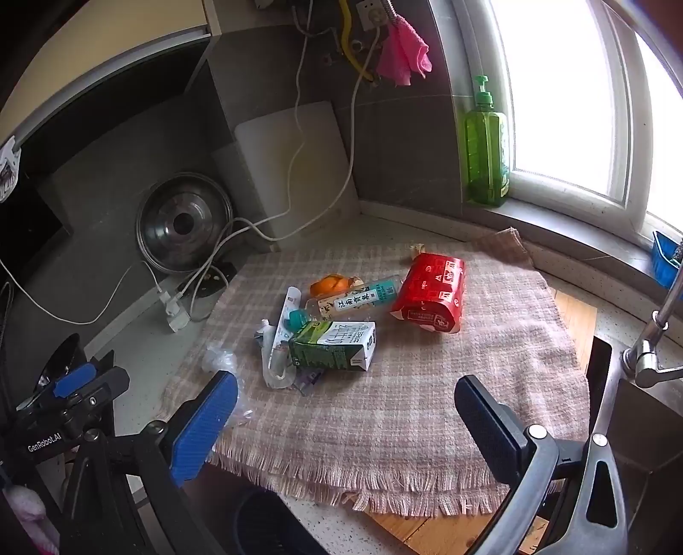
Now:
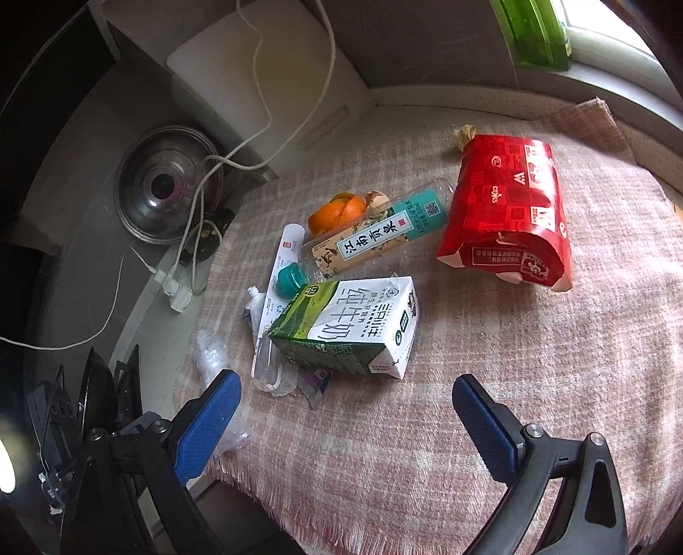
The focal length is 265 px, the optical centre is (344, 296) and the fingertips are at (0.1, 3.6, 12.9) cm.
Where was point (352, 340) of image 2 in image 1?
[345, 344]
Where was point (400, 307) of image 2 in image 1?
[369, 333]
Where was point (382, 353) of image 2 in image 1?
[360, 351]
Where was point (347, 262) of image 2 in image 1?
[338, 312]
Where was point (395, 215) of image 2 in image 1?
[369, 291]
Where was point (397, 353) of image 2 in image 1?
[367, 353]
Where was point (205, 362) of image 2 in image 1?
[221, 361]
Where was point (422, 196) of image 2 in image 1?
[384, 283]
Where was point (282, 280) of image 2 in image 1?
[292, 317]
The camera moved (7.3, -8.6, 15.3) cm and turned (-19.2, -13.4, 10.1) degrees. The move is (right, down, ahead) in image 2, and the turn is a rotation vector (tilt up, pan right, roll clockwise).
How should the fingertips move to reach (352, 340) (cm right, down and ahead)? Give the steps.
Same point in image 1: (345, 344)
Lens distortion: small
Corrected for the turn = (345, 344) rotated by (19.2, 13.4, -10.1) degrees = (409, 248)
Shift in y = 248 - 340 = -92 px
Pixels from centre = 248 - 296 = -48 px
Depth = (focal length · move down - pixels from centre · move ahead) / shift = (265 · (-8.6) - (-48) · 15.3) / (-92) = (-2279 - (-734.4)) / (-92) = -1544.6 / (-92) = 16.8 cm
Right of the camera = (x - centre x) · depth / focal length = (352 - 344) · 16.8 / 265 = 0.5 cm
Down from the camera = (y - centre y) · depth / focal length = (340 - 296) · 16.8 / 265 = 2.8 cm
Offset = (right, down, depth) - fingertips = (0.5, 2.8, 16.8) - (0.1, 3.6, 12.9) = (0.4, -0.8, 3.9) cm
If I closed now, would that point be between the fingertips? no
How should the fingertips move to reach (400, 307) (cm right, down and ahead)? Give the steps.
Same point in image 1: (369, 333)
Lens distortion: small
Corrected for the turn = (369, 333) rotated by (19.2, 13.4, -10.1) degrees = (434, 232)
Shift in y = 232 - 307 = -75 px
Pixels from centre = 232 - 296 = -64 px
Depth = (focal length · move down - pixels from centre · move ahead) / shift = (265 · (-8.6) - (-64) · 15.3) / (-75) = (-2279 - (-979.2)) / (-75) = -1299.8 / (-75) = 17.3 cm
Right of the camera = (x - centre x) · depth / focal length = (400 - 344) · 17.3 / 265 = 3.7 cm
Down from the camera = (y - centre y) · depth / focal length = (307 - 296) · 17.3 / 265 = 0.7 cm
Offset = (right, down, depth) - fingertips = (3.7, 0.7, 17.3) - (0.1, 3.6, 12.9) = (3.6, -2.9, 4.4) cm
If I closed now, would that point be between the fingertips? no
